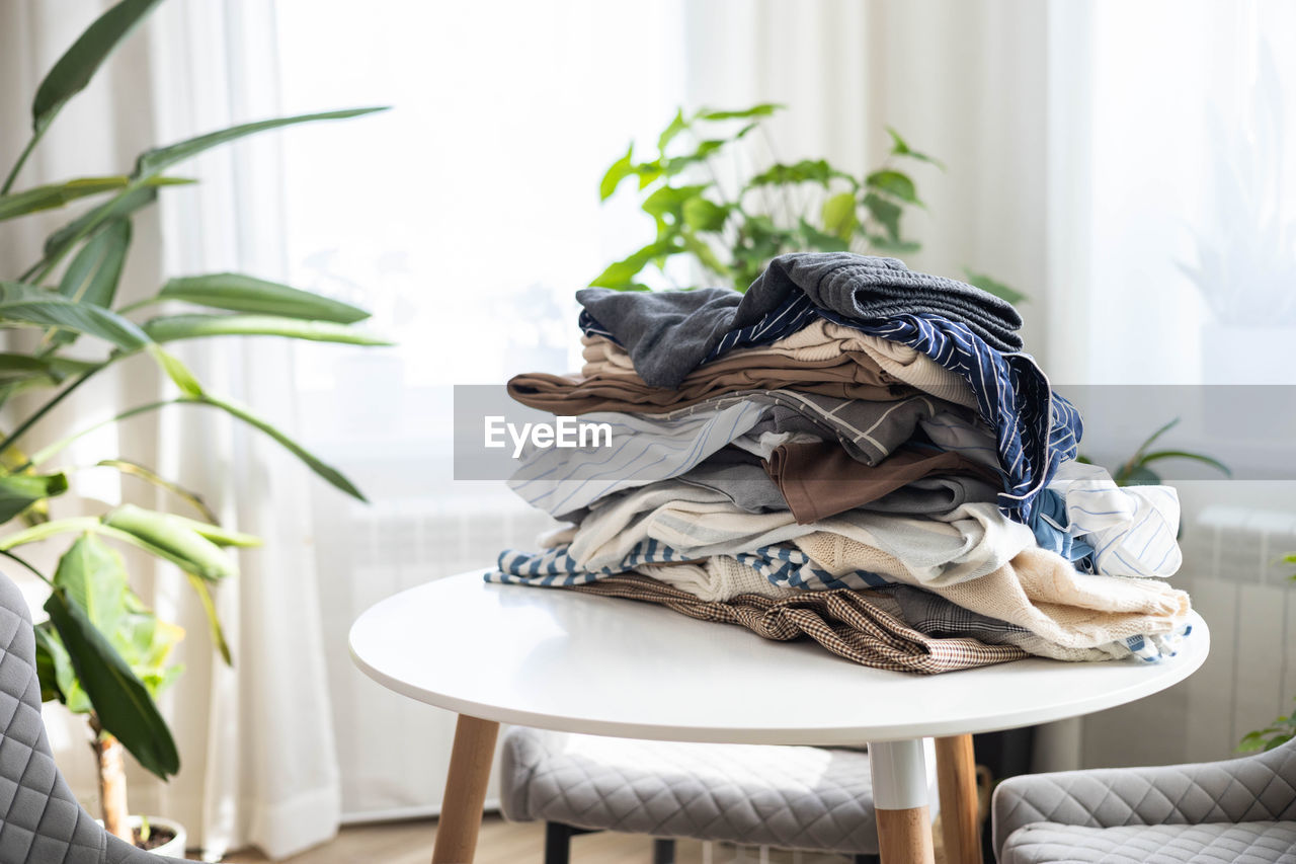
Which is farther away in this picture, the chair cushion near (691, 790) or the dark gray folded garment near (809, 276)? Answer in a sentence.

Of the chair cushion near (691, 790) and the dark gray folded garment near (809, 276), the one with the larger depth is the chair cushion.

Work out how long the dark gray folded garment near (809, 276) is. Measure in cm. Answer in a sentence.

In real life, the dark gray folded garment near (809, 276) is about 37.1 centimetres long.

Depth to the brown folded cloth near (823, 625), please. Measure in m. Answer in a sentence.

In camera coordinates, the brown folded cloth near (823, 625) has a depth of 1.323 metres.

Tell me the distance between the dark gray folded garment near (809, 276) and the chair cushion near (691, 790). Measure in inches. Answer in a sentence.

distance from the dark gray folded garment near (809, 276) to the chair cushion near (691, 790) is roughly 28.8 inches

